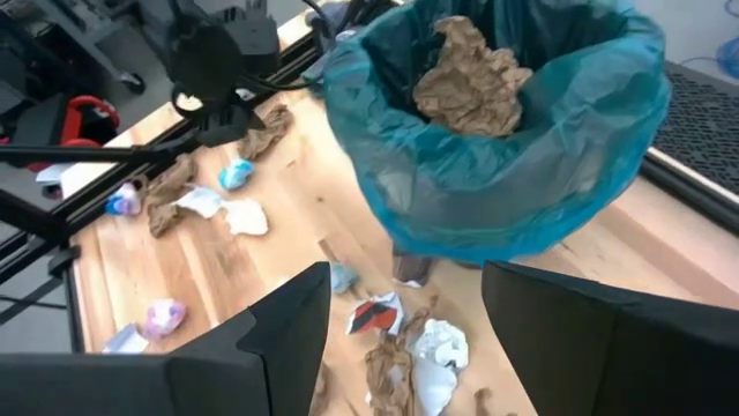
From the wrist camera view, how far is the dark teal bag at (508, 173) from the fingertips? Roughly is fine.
6 inches.
